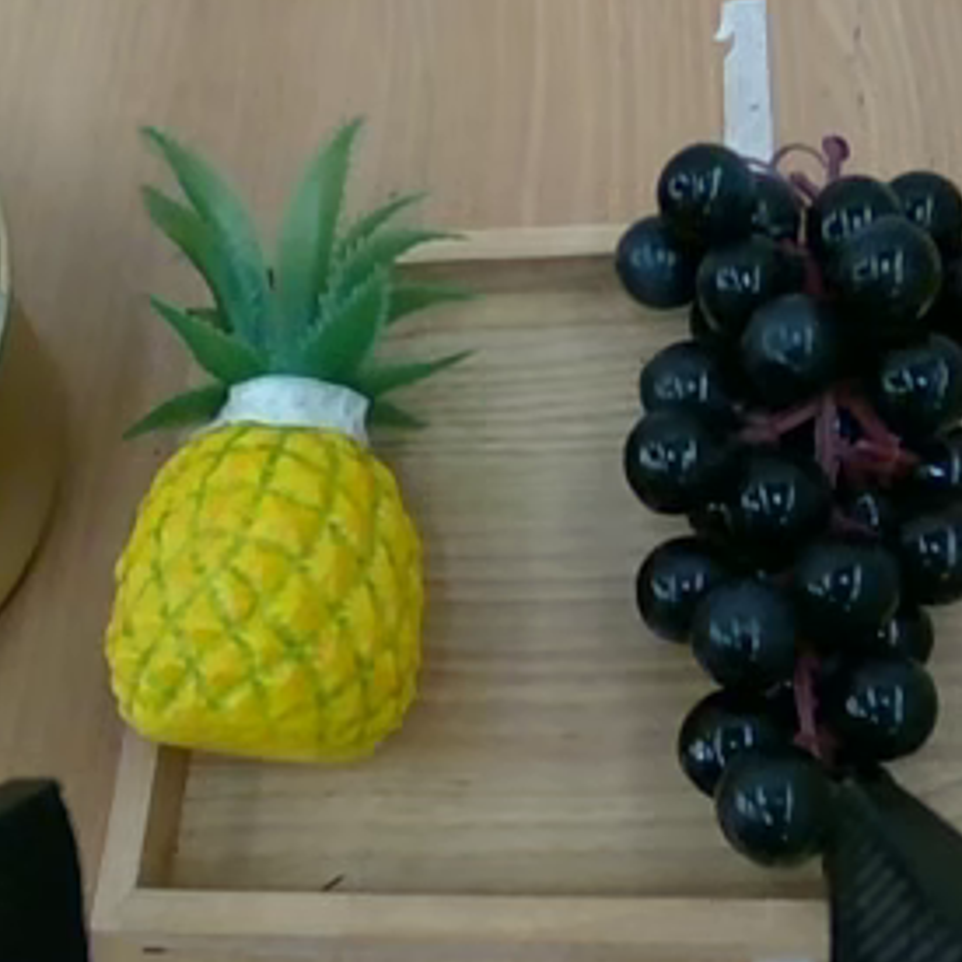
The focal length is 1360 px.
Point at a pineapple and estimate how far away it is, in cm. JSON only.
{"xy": [267, 568], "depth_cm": 24.3}
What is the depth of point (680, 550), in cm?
26.2
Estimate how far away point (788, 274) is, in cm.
27.3
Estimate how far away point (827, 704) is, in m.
0.251
